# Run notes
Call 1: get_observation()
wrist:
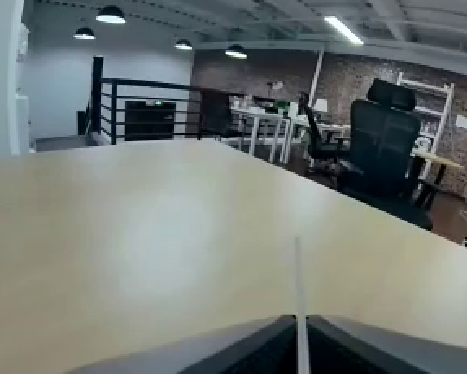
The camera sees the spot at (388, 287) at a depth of 0.29 m.
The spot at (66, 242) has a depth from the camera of 0.31 m.
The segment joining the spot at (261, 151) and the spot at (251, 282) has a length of 3.67 m.
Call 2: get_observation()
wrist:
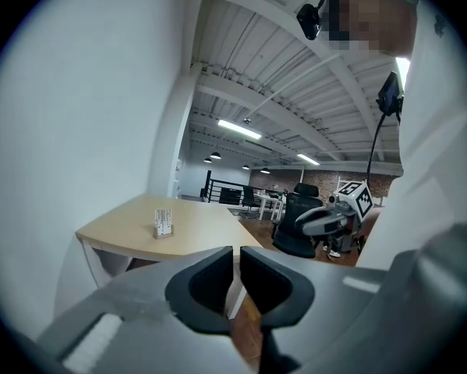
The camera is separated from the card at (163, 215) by 0.52 m.
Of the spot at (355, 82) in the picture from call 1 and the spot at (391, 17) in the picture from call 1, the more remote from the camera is the spot at (355, 82) in the picture from call 1.
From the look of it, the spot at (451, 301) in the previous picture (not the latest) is 0.25 m from the camera.
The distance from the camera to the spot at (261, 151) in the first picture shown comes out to 3.88 m.
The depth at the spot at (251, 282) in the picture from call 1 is 0.29 m.
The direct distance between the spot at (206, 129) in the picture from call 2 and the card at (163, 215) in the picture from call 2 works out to 4.30 m.
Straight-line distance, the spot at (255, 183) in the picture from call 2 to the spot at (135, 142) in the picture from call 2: 4.41 m.
